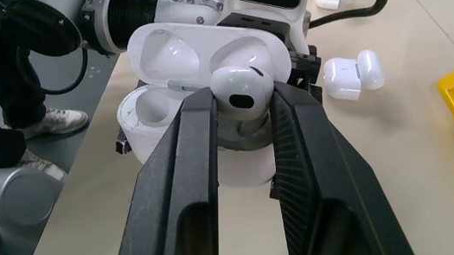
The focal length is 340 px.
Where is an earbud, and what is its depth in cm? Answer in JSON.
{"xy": [241, 89], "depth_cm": 9.4}
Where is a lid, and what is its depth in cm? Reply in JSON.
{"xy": [170, 54], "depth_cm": 12.2}
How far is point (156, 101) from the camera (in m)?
0.12
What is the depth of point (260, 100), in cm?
9.5
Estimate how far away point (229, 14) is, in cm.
19.3
